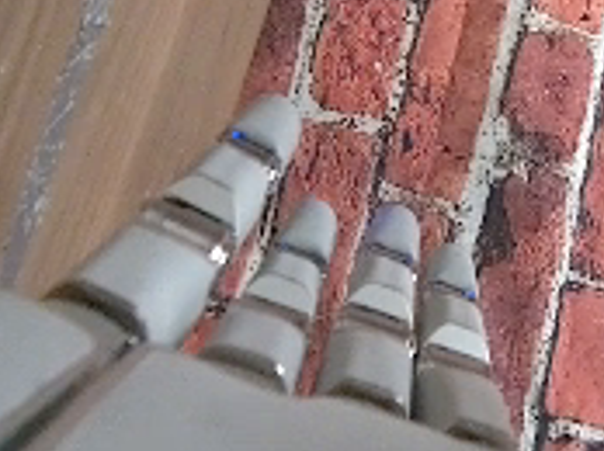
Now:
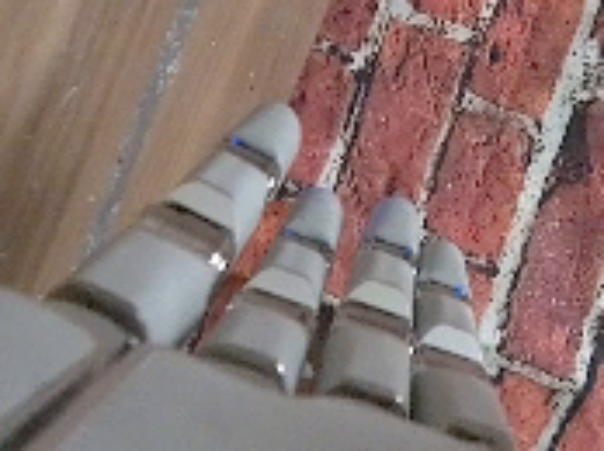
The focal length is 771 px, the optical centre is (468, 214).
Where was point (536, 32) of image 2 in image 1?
[445, 116]
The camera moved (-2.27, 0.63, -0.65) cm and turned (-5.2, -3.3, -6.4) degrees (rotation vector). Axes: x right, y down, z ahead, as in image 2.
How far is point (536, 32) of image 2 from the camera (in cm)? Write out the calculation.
In image 1: (445, 116)
Lens distortion: small, but non-square pixels can throw off triangulation
Estimated depth: about 54.3 cm
